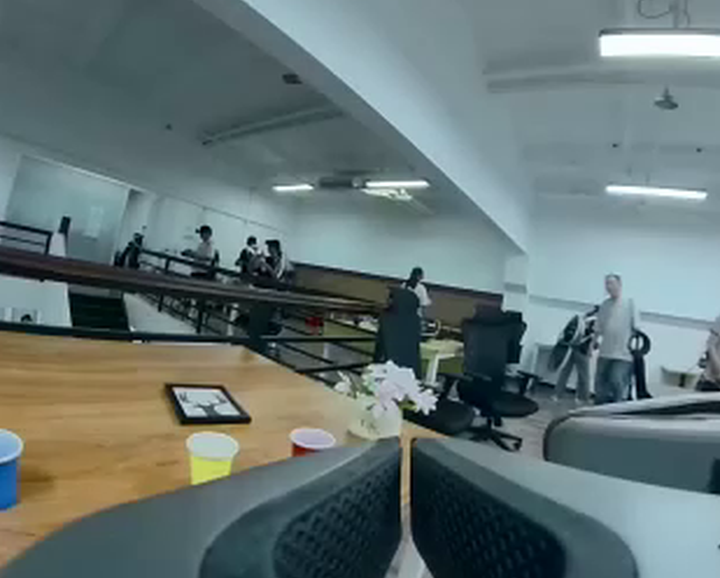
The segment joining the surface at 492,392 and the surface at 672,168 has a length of 4.2 m.
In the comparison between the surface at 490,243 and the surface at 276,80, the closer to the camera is the surface at 276,80.
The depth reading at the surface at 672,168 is 3.7 m.
